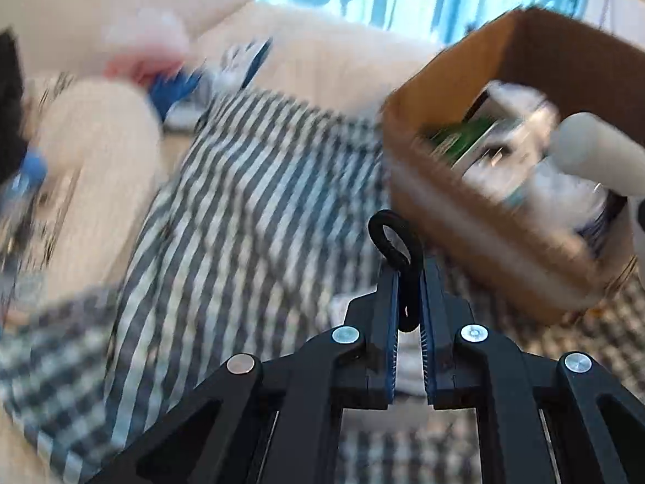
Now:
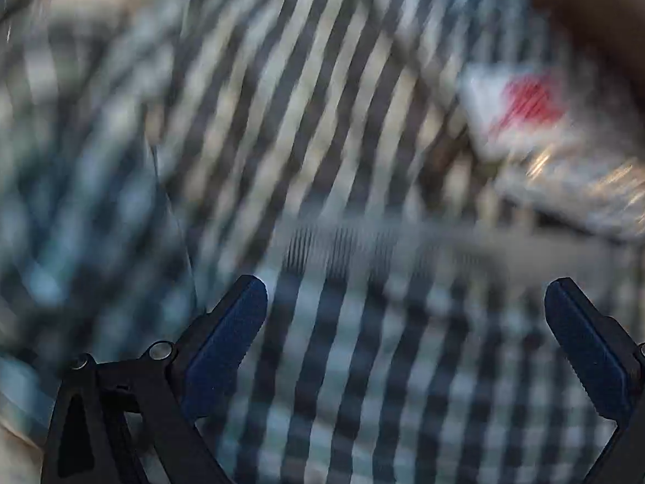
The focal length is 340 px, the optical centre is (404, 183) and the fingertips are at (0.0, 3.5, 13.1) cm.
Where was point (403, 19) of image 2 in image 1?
[289, 266]
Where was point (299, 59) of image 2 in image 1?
[227, 306]
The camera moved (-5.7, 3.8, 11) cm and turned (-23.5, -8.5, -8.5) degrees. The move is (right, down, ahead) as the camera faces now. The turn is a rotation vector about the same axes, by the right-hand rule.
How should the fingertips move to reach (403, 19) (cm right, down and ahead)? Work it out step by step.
In image 1: (289, 266)
Lens distortion: too large to triangulate
Depth ≈ 17.7 cm
Right of the camera ≈ -0.1 cm
Down from the camera ≈ -9.3 cm
Offset = (right, down, depth) - fingertips = (-0.1, -9.3, 17.7) - (0.0, 3.5, 13.1) = (-0.1, -12.8, 4.6) cm
Between the fingers? no
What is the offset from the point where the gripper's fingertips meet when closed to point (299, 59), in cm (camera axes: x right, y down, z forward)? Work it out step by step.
In image 1: (227, 306)
Lens distortion: too large to triangulate
Depth ≈ 15.6 cm
Right of the camera ≈ -5.2 cm
Down from the camera ≈ -6.2 cm
Offset = (right, down, depth) - fingertips = (-5.2, -6.2, 15.6) - (0.0, 3.5, 13.1) = (-5.2, -9.7, 2.5) cm
Between the fingers? no
